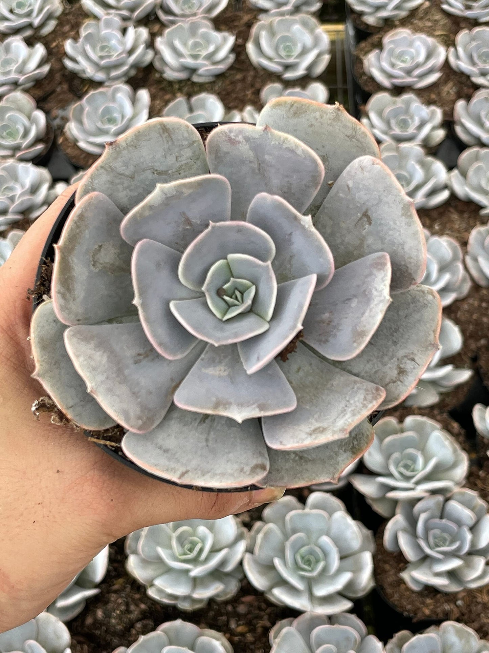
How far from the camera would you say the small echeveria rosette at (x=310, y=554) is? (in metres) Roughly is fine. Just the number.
0.46
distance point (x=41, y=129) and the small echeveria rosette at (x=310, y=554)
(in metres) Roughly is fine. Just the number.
0.37
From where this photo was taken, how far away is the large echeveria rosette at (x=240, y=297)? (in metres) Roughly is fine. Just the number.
0.32
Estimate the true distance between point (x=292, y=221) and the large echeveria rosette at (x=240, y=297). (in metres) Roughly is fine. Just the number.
0.04
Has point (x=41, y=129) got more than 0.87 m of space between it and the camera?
no
